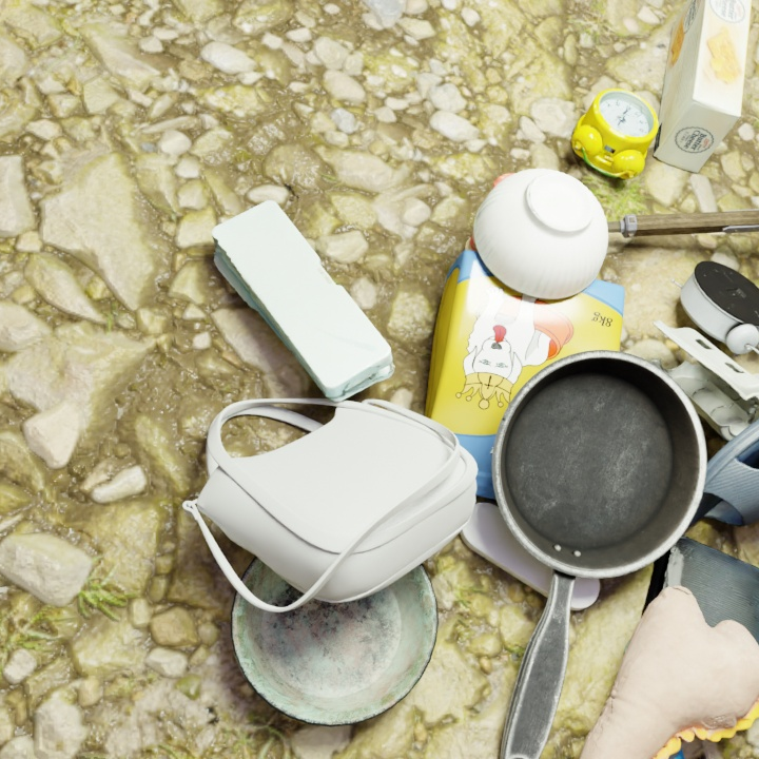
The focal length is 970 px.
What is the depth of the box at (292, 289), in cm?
83.2
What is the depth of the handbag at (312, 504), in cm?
74.7
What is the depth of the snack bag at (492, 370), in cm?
86.0
